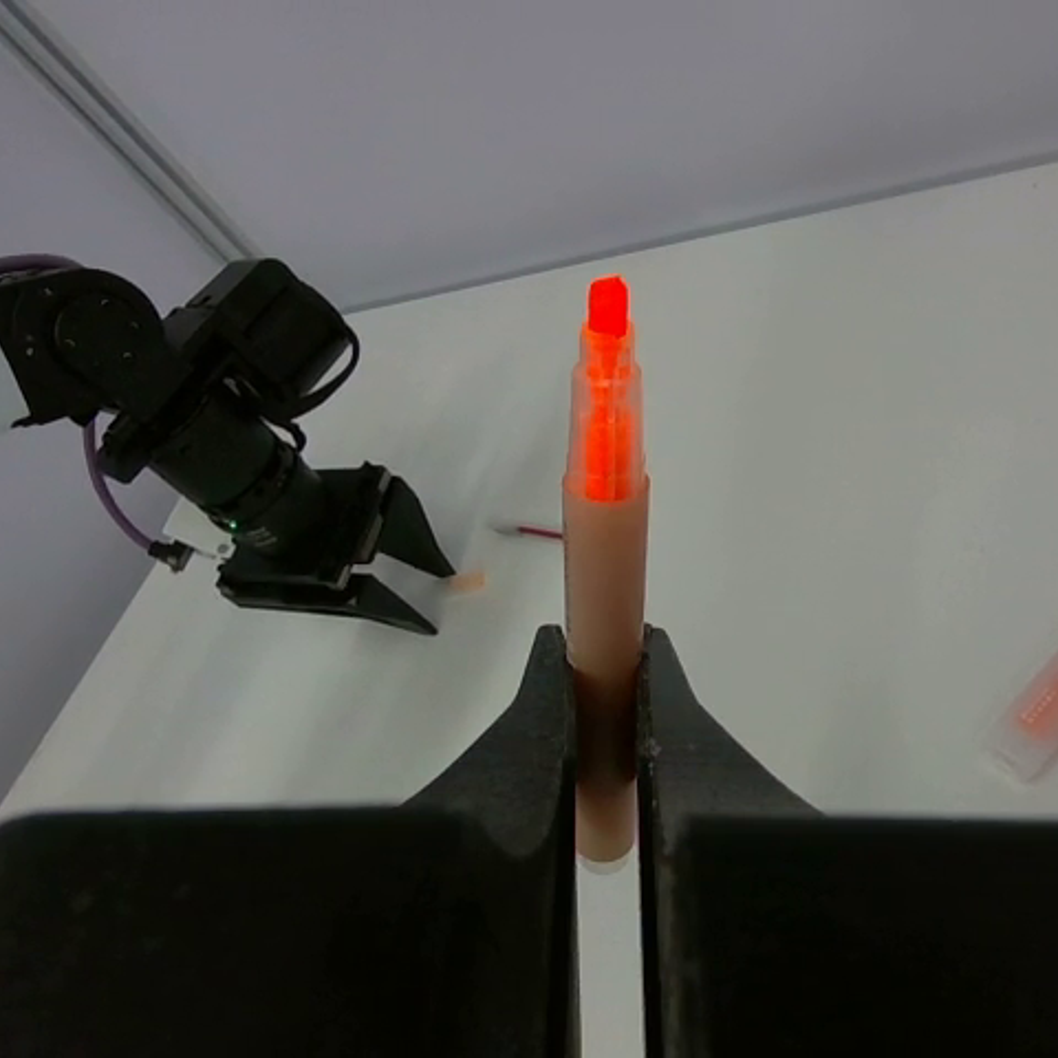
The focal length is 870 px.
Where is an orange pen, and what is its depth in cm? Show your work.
Location: (605, 483)
Endpoints: (567, 568), (644, 568)
Size in pixels = 644 − 567 = 77 px
Physical size ≈ 1.0 cm
Depth = focal length × physical size ÷ size in pixels = 870 × 1.0 ÷ 77 = 11.3 cm
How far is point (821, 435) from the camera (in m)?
0.497
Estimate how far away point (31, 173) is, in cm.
74.6
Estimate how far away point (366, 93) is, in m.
0.693
